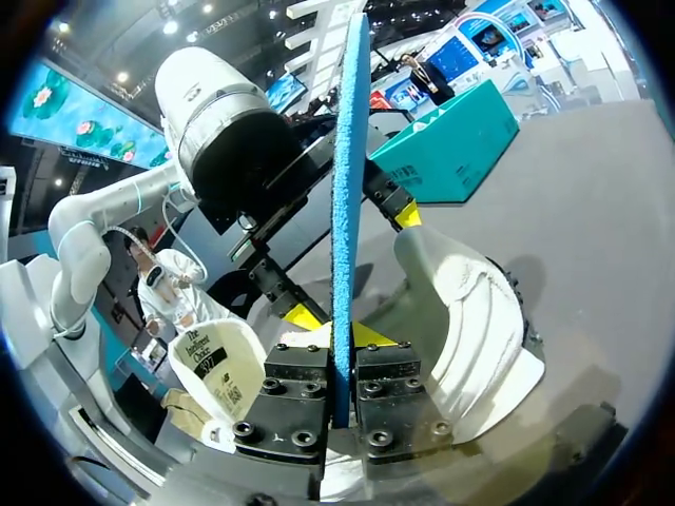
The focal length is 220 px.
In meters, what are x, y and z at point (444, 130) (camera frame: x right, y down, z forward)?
(0.166, -0.184, 0.304)

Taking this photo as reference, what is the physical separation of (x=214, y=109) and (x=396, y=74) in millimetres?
7641

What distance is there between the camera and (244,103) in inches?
3.64

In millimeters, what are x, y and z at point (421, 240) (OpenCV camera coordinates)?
(38, -1, 104)

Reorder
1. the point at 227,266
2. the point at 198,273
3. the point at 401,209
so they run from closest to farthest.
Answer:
1. the point at 401,209
2. the point at 198,273
3. the point at 227,266

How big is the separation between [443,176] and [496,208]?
0.109 metres

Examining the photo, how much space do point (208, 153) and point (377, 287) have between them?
0.971 ft

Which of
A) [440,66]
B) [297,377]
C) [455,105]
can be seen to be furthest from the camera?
[440,66]

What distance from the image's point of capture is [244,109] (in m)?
0.090

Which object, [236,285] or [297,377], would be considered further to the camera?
[236,285]

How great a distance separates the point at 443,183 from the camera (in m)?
0.347

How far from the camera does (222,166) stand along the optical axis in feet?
0.339

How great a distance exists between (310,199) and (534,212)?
8.192 feet

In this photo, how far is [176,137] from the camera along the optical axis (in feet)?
0.507

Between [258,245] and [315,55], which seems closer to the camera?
[258,245]

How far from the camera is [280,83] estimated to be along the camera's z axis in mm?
4916

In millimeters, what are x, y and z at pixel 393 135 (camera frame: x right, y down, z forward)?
(669, -1397, 2621)

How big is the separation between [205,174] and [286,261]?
2.592m

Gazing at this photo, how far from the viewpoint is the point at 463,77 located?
3918 mm

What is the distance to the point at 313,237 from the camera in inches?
104.42

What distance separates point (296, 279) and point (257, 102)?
0.639 m

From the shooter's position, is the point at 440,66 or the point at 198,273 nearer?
the point at 198,273

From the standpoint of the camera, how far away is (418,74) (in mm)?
2390
